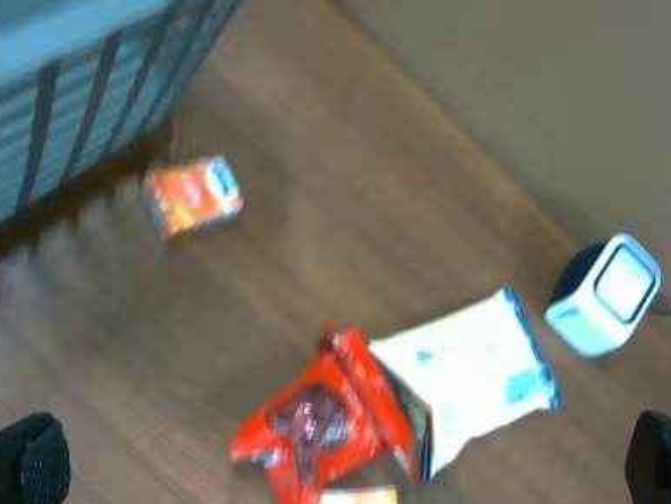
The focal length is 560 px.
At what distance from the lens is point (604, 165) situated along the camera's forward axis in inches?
26.65

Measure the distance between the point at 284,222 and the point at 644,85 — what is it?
415 mm

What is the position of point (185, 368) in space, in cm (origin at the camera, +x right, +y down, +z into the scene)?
(-12.2, 9.4, 46.1)

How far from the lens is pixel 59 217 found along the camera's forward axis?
1.498 ft

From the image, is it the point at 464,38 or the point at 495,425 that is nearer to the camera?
the point at 495,425

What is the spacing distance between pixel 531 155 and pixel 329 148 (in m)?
0.281

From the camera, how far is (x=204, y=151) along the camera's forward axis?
0.540m

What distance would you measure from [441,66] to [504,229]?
0.219m

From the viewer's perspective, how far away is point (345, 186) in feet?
1.984

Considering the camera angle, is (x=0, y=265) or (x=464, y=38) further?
(x=464, y=38)

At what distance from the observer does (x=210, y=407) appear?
0.459 meters

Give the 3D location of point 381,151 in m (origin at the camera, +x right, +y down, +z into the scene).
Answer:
(0.053, -0.116, 0.648)

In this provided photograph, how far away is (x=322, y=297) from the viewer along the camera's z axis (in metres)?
0.544

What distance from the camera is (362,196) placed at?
61.0 centimetres

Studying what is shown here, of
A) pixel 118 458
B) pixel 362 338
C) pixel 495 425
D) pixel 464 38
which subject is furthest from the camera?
pixel 464 38

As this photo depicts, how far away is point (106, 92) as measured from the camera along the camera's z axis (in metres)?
0.321

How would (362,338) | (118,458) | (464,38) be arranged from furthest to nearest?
1. (464,38)
2. (362,338)
3. (118,458)

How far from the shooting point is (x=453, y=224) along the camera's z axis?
0.660 metres

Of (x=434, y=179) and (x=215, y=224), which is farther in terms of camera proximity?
(x=434, y=179)

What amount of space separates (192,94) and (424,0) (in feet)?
0.980

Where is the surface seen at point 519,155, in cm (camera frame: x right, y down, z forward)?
(24.1, -12.7, 72.7)

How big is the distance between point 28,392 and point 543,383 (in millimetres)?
488

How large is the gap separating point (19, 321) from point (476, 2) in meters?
0.553
